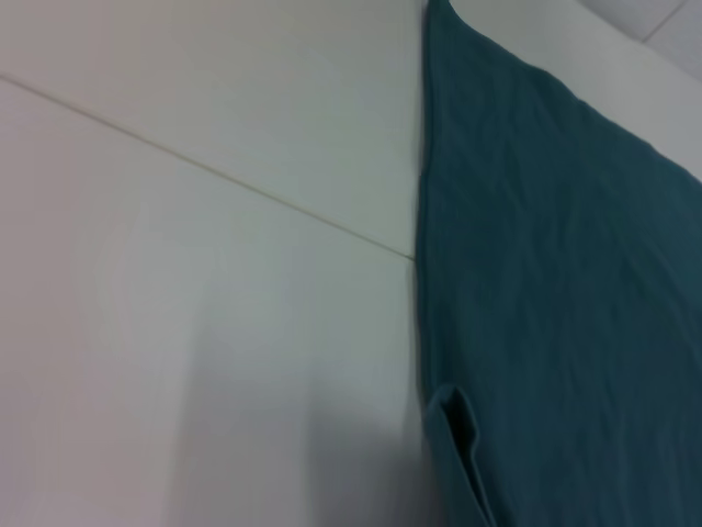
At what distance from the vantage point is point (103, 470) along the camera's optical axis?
20.7 cm

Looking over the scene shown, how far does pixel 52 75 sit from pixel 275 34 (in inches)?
6.14

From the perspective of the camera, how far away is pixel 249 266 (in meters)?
0.287

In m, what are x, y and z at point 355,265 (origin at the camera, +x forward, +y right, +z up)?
(0.325, 0.006, 0.002)

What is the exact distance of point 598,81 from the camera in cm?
69.3

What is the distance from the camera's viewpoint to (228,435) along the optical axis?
0.236 metres

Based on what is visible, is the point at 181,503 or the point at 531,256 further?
the point at 531,256

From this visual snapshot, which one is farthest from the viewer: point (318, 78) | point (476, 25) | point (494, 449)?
point (476, 25)

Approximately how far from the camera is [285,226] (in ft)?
1.027

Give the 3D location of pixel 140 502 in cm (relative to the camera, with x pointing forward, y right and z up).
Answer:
(20.7, -6.2, -7.2)

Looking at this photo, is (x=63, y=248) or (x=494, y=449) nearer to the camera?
(x=63, y=248)

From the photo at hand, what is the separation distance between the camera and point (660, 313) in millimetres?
465

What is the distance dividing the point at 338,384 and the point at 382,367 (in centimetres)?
2.8

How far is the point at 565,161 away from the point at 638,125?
20.4cm

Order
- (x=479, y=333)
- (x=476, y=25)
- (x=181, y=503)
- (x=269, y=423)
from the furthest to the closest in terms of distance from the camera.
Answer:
(x=476, y=25) > (x=479, y=333) > (x=269, y=423) > (x=181, y=503)

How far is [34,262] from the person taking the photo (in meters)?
0.233

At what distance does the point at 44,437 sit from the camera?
7.98 inches

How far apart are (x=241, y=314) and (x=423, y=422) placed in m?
0.090

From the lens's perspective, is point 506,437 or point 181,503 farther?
point 506,437

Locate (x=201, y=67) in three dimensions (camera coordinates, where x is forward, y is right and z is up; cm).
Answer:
(34.7, -7.3, 10.4)

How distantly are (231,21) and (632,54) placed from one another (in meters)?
0.620

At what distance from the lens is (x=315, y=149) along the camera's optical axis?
361mm

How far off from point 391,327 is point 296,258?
5.5 cm
